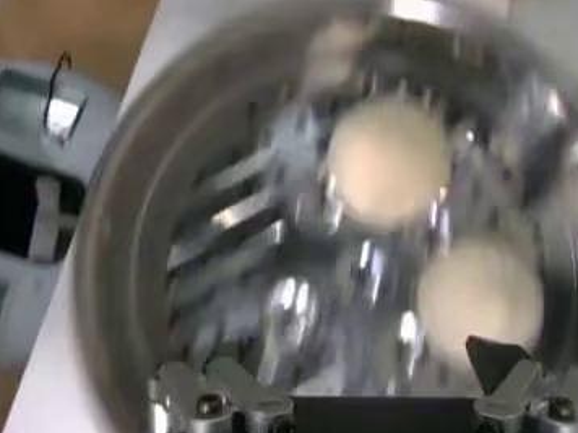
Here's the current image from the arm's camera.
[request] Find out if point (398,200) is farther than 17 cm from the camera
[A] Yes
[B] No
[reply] [A] Yes
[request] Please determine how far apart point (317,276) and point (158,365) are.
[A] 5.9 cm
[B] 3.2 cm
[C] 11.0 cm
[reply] [C] 11.0 cm
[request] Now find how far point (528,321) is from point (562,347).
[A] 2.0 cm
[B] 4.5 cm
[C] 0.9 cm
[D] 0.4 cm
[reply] [B] 4.5 cm
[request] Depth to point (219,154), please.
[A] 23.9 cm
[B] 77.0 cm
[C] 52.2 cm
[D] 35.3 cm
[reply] [D] 35.3 cm
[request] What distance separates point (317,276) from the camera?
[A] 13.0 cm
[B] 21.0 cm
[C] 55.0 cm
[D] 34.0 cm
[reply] [D] 34.0 cm
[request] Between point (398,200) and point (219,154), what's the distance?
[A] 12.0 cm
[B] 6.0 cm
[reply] [A] 12.0 cm
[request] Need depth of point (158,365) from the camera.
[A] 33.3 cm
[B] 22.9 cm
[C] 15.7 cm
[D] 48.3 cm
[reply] [A] 33.3 cm
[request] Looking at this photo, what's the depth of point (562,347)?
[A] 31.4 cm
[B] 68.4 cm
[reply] [A] 31.4 cm
